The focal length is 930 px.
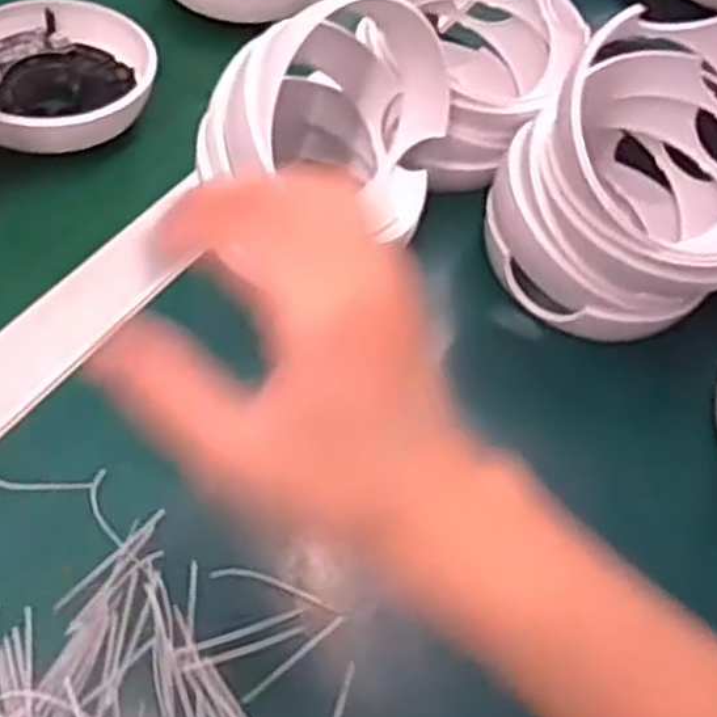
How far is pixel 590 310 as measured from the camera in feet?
1.530

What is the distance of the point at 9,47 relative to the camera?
510 mm

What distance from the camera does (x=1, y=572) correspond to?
0.396m

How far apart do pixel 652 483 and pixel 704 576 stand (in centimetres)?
4.3

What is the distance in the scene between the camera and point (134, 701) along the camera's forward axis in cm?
34.9

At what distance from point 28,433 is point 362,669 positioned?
0.545 ft

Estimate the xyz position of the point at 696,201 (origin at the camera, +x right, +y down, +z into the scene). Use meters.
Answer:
(0.178, -0.087, 0.508)

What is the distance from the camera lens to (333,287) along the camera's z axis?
25.3cm

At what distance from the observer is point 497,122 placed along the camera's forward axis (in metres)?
0.490

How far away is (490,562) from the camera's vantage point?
0.276 m

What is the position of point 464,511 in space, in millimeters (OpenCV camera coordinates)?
(28, 41, 276)

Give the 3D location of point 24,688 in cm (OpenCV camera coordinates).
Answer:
(-12.0, 11.4, 34.2)

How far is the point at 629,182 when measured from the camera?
529 millimetres

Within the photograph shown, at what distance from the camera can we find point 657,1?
71.6 centimetres

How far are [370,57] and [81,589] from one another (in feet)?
0.932

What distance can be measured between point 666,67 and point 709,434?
18.3cm
